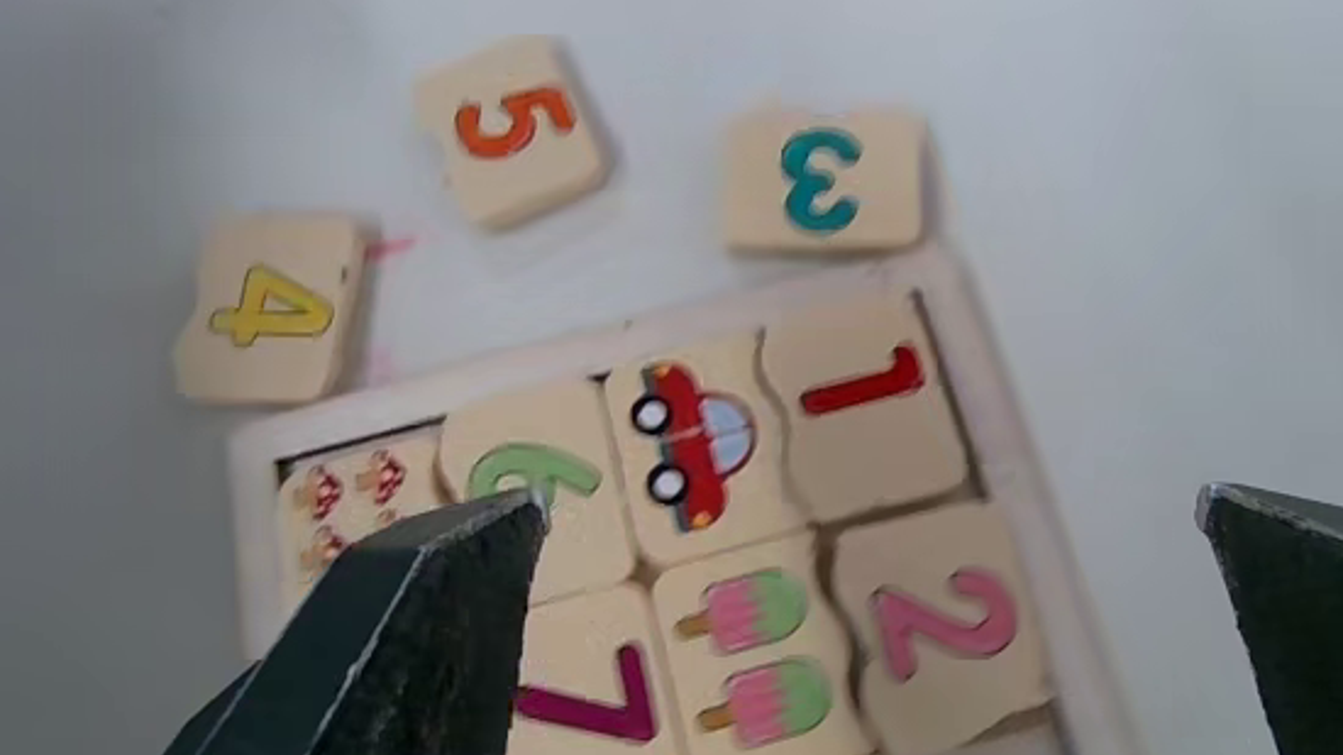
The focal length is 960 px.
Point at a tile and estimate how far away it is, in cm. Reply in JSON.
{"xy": [931, 585], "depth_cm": 14.6}
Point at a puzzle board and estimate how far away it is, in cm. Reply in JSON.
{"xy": [719, 673], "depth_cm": 14.4}
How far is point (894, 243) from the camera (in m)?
0.164
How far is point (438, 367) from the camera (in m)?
0.164
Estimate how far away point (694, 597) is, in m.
0.147
